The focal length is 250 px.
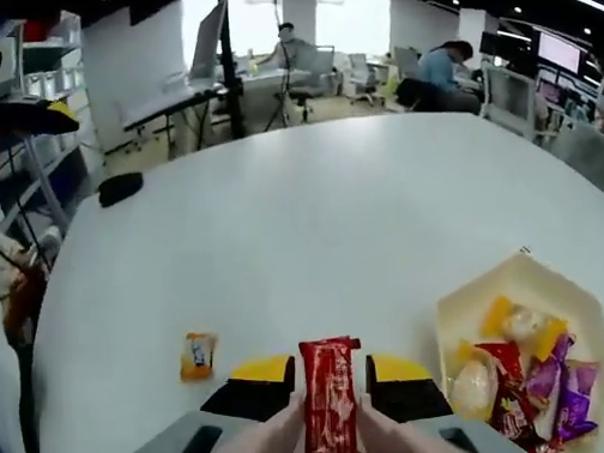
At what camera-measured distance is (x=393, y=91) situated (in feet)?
10.659

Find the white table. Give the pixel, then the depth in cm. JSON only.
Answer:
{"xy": [339, 218], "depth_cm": 27.2}

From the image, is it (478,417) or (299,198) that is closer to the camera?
(478,417)

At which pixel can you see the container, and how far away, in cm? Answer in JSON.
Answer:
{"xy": [485, 297], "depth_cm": 16.2}

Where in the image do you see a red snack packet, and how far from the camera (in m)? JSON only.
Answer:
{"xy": [330, 406], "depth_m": 0.093}

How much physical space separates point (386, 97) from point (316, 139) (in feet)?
12.115

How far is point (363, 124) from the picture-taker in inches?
21.03

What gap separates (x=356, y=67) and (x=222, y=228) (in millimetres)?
4359

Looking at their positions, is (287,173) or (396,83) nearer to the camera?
(287,173)

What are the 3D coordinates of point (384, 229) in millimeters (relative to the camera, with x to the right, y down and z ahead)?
(85, 3, 253)

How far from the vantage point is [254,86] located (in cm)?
167.1

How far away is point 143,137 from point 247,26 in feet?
8.245

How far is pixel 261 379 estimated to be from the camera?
3.08 inches

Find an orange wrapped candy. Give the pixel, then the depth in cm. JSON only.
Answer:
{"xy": [198, 354], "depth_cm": 15.4}

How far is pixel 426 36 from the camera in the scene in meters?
4.062

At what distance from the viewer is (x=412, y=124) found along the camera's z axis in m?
0.543

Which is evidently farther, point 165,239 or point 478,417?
point 165,239

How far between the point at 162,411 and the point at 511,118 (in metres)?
1.918

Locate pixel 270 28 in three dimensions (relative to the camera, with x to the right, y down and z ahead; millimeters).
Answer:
(-672, -3464, 3422)

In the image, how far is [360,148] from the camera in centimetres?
42.4

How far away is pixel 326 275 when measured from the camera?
0.703ft
